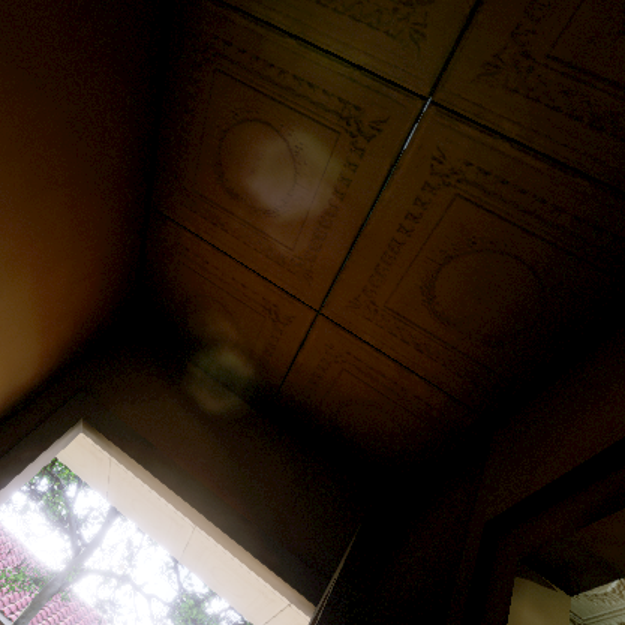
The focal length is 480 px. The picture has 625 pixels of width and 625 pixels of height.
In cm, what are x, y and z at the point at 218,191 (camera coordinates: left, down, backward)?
(42, -54, -207)

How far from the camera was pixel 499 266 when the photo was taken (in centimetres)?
172

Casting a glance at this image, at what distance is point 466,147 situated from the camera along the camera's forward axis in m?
1.55

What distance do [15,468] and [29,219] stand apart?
123 centimetres

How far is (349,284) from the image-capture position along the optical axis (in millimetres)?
2034

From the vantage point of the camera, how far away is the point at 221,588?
4720 millimetres

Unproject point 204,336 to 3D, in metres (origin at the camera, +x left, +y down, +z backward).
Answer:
(0.62, 0.13, -2.68)

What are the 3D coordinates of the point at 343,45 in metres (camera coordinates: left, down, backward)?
(-0.10, -0.86, -1.53)

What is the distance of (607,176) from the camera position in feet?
4.75

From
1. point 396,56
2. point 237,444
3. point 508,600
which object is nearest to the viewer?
point 508,600

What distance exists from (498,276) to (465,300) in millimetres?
153

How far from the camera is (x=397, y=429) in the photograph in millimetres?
2382

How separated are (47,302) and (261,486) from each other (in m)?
1.40

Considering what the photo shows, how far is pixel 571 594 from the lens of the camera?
1409mm

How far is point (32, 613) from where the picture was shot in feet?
52.0

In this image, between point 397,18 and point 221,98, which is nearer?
point 397,18

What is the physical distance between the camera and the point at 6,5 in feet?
3.71

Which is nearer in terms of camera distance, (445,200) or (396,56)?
(396,56)

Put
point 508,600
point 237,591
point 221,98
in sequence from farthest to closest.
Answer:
point 237,591, point 221,98, point 508,600

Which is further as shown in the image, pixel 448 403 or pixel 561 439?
pixel 448 403

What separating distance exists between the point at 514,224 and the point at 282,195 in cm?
85

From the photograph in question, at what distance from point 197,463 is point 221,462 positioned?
0.42ft

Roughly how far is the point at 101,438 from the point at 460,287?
1.88 m
